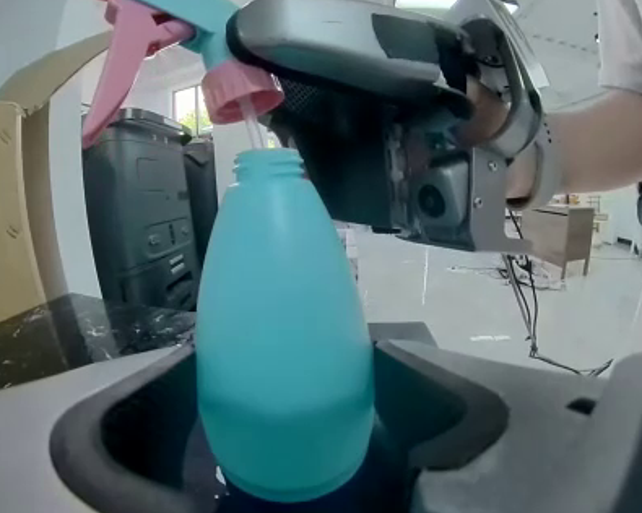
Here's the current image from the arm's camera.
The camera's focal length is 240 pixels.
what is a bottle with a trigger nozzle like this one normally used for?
it's normally used for spraying liquid, like water or cleaner.
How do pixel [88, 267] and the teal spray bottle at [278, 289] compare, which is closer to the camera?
The teal spray bottle at [278, 289], by the look of it.
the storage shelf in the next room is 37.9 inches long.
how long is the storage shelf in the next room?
the storage shelf in the next room is 37.9 inches long.
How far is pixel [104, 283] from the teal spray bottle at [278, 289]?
0.921 meters
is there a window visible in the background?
yes, there's a window in the background on the left side.
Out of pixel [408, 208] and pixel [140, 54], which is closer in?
Pretty sure it's pixel [140, 54].
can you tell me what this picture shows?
a teal bottle with its pink and teal spray top lifted off sits between dark gripper jaws, with a person's arm wearing a mechanical device on the right and a bright room behind.
